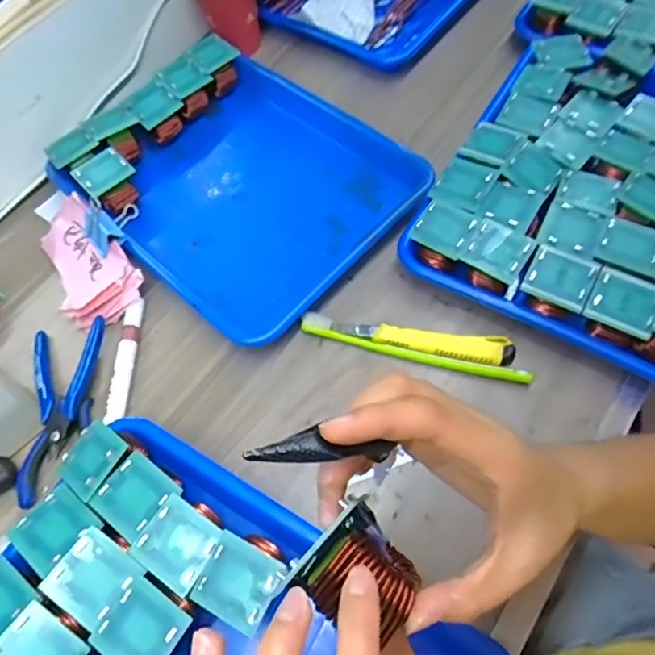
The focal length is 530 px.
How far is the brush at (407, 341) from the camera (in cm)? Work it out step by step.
Edges: (301, 328), (531, 373)
True size parallel to the image plane: about 18.8 cm
Size in pixels = sqrt((531 - 301)^2 + (373 - 328)^2) = 234 px
Depth = focal length * true size / size in pixels = 530 * 18.8 / 234 = 42.6 cm
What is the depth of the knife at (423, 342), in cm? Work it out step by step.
Edges: (330, 328), (514, 347)
True size parallel to the image plane: about 15.1 cm
Size in pixels = sqrt((514 - 330)^2 + (347 - 328)^2) = 185 px
Depth = focal length * true size / size in pixels = 530 * 15.1 / 185 = 43.3 cm
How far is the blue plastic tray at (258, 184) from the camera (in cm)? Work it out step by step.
Edges: (162, 280), (335, 107)
True size parallel to the image plane: about 23.5 cm
Size in pixels = sqrt((335 - 162)^2 + (280 - 107)^2) = 245 px
Depth = focal length * true size / size in pixels = 530 * 23.5 / 245 = 50.8 cm
